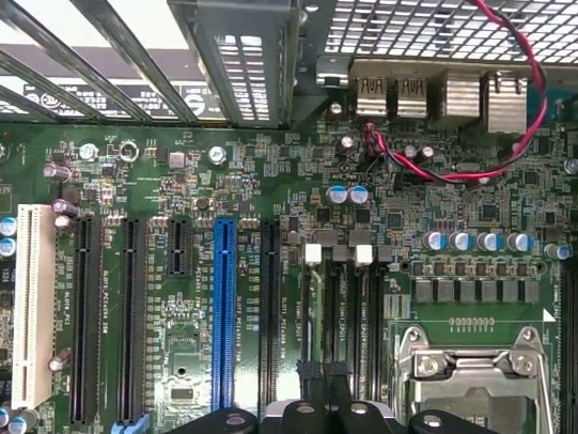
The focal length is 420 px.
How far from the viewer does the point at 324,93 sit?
18.9 centimetres

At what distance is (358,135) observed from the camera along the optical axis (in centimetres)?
19.7

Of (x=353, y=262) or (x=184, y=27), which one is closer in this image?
(x=184, y=27)

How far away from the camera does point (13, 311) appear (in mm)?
191

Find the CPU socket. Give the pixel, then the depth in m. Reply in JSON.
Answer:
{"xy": [472, 368], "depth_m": 0.190}

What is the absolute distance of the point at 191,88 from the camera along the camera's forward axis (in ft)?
0.48

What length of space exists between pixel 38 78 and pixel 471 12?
14.0cm

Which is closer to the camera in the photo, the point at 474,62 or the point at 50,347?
the point at 474,62

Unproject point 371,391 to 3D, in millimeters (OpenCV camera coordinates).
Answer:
(38, 81, 192)

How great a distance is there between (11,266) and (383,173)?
17.3 cm

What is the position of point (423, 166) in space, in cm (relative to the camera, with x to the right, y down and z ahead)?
(6.4, -2.4, 19.8)

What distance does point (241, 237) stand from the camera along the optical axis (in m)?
0.20

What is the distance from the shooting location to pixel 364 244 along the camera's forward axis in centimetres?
19.1

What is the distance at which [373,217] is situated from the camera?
7.74 inches

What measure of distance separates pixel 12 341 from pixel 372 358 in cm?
16.3

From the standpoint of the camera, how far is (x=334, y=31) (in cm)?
14.2

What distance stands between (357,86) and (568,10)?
0.262 feet

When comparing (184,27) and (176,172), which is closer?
(184,27)
